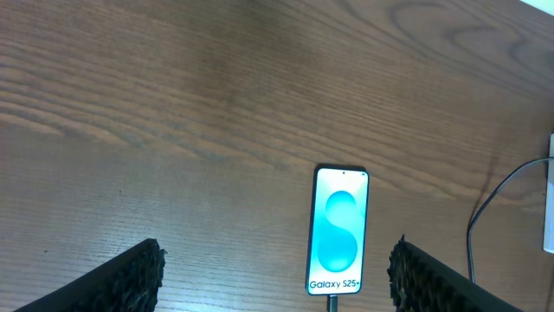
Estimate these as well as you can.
Operator: What's the lateral misalignment of the phone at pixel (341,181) relative to the jaws, in centimeters?
Robot: 7.8 cm right
Operator: how far till the fingertips are even with the phone
(in centimeters)
Robot: 23.4 cm
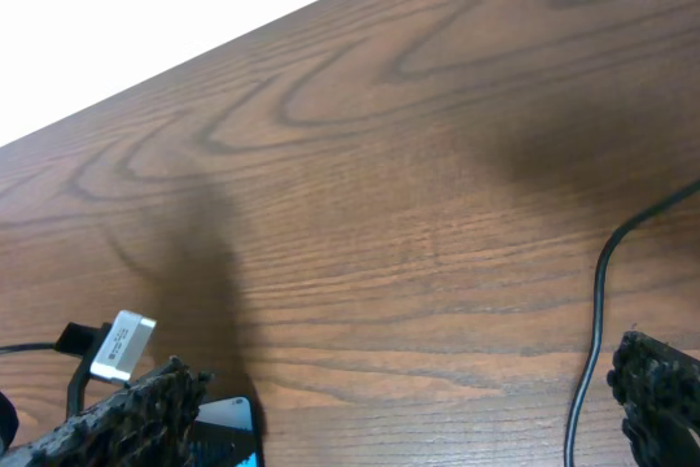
Operator: What's the lateral misalignment of the phone relative to the jaws, in centimeters?
Robot: 11.8 cm left
Operator: how far till the fingertips are even with the phone
(in centimeters)
Robot: 15.2 cm
